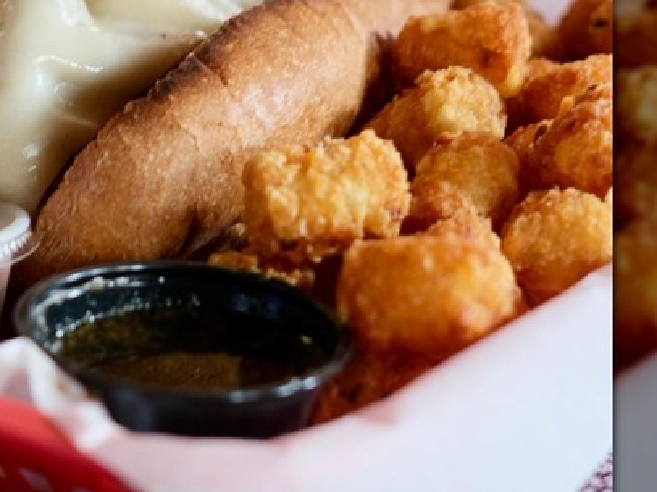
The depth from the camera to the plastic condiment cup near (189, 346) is 44.1 cm.
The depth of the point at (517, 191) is 51.1 cm.
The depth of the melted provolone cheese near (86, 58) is 49.0 cm.
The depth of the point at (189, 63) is 49.1 cm.
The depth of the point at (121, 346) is 44.0 cm.
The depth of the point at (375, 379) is 45.4 cm.
